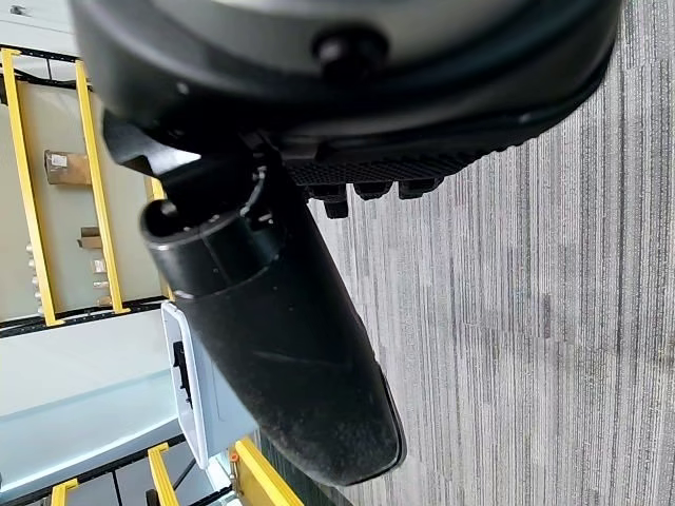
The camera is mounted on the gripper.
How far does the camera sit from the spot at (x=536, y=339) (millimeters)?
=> 615 mm
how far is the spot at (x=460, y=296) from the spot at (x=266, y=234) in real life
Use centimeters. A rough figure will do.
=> 74 cm
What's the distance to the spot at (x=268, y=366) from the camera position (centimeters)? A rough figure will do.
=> 7 cm
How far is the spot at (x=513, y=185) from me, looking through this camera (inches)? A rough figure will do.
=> 24 in
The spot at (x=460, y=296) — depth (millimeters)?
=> 735 mm
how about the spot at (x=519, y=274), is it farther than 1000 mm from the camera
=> No
